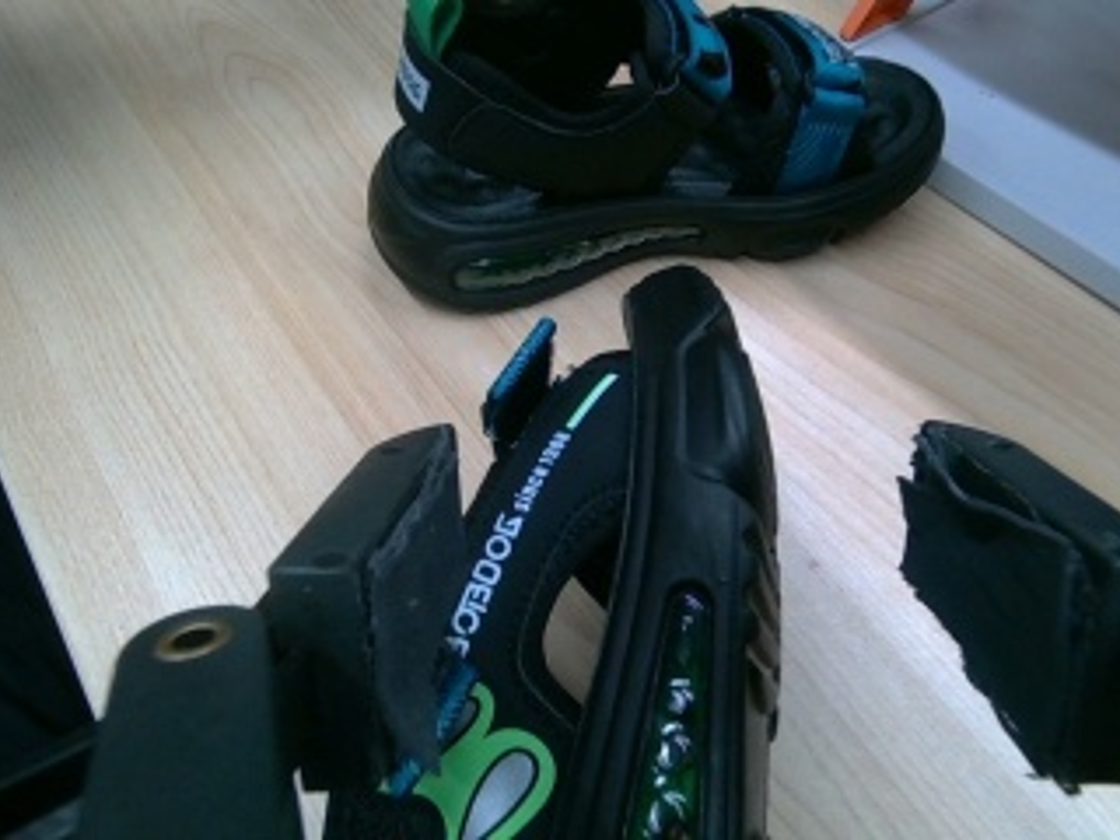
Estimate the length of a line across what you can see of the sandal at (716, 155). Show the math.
Real span: about 17.8 cm
Opposite edges: (383, 155), (936, 155)
Span in pixels = 936 - 383 = 553 px
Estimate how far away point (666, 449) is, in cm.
12.0
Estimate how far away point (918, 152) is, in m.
0.25
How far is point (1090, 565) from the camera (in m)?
0.07
